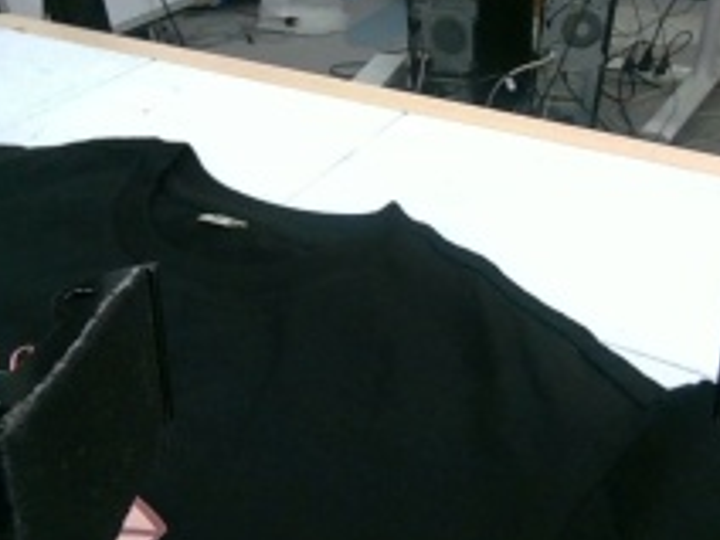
pixel (42, 39) camera range ... 56 centimeters
estimated 3D distance, pixel (324, 62) to pixel (42, 39) ... 184 centimeters
pixel (324, 62) range from camera ... 233 centimeters
pixel (290, 402) / pixel (456, 106) distance ... 27 centimeters
pixel (626, 419) depth value ... 21 centimeters
estimated depth of pixel (76, 225) ... 32 centimeters
foreground pick, pixel (456, 106) vs pixel (677, 358) ... pixel (677, 358)
measured distance pixel (76, 225) to pixel (626, 419) ... 23 centimeters
